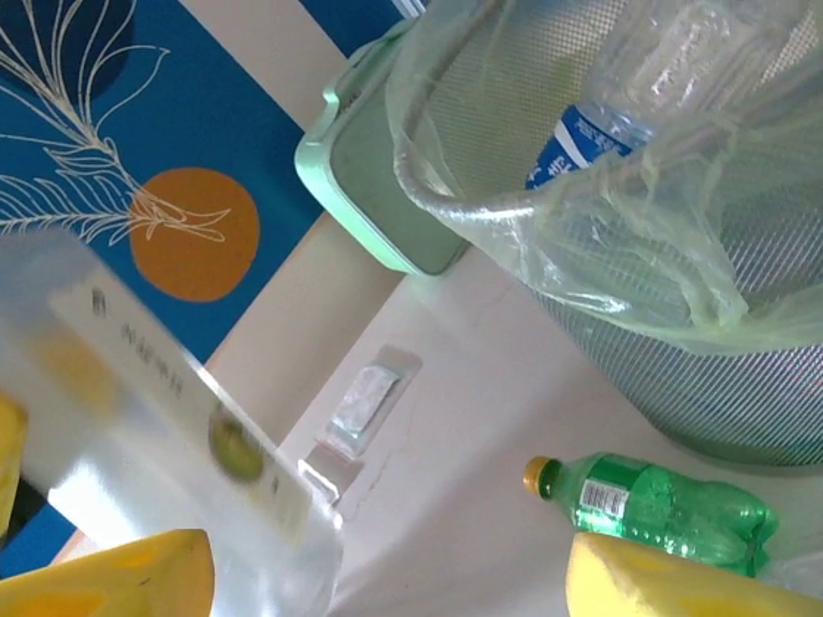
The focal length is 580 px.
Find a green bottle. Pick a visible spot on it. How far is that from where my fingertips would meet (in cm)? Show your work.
Where the fingertips would meet: at (390, 558), depth ≈ 9.4 cm
Green bottle: at (710, 522), depth ≈ 32.8 cm
Forward = object depth − fingertip depth = 32.8 − 9.4 = 23.4 cm
Right of the fingertips ≈ 18.7 cm
Down from the fingertips ≈ 6.4 cm
Straight-line distance = √(forward² + right² + down²) = √(23.4² + 18.7² + 6.4²) = 30.6 cm
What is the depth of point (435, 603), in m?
0.476
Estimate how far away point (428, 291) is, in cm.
73.6
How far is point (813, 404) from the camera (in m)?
0.294
